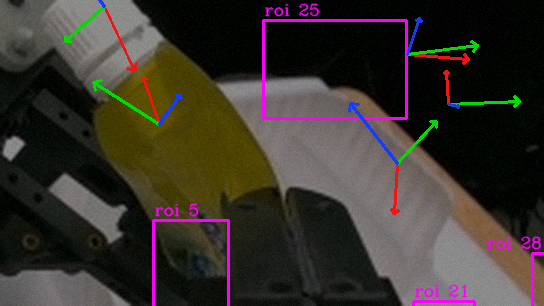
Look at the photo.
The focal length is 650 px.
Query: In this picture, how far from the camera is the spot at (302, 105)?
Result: roughly 46.9 cm
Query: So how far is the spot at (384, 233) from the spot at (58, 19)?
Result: roughly 33.6 cm
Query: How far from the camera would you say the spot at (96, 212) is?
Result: roughly 39.1 cm
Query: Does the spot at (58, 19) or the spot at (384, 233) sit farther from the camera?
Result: the spot at (384, 233)
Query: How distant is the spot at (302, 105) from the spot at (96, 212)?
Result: roughly 16.6 cm
